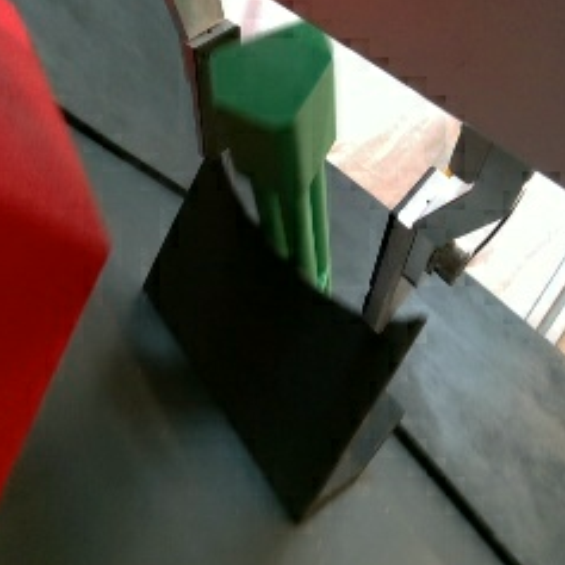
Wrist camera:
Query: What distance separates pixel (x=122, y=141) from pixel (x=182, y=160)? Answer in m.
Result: approximately 0.089 m
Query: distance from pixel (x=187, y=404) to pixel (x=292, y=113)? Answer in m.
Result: approximately 0.092 m
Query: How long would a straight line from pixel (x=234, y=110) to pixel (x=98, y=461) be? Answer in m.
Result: approximately 0.083 m
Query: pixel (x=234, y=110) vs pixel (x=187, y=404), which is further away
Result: pixel (x=187, y=404)
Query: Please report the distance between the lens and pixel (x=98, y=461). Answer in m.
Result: approximately 0.098 m
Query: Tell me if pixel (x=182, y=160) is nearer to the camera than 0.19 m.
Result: no
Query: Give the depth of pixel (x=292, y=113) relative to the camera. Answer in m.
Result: approximately 0.108 m
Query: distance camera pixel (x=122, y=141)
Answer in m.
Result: approximately 0.376 m
